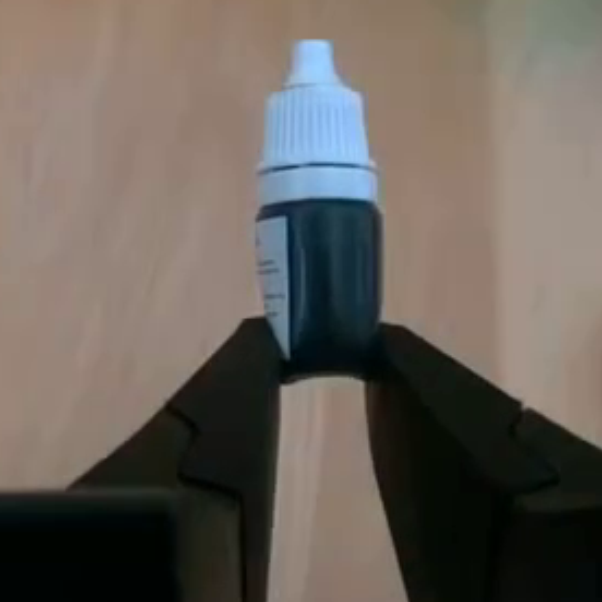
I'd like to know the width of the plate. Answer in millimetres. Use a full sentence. I can't find the plate in this picture.
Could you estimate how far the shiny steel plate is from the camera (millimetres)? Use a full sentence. I don't see a shiny steel plate.
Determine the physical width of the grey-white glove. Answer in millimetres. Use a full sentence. I don't see a grey-white glove.
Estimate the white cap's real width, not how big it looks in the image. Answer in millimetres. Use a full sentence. A grasp on the white cap requires a jaw opening of about 15 mm.
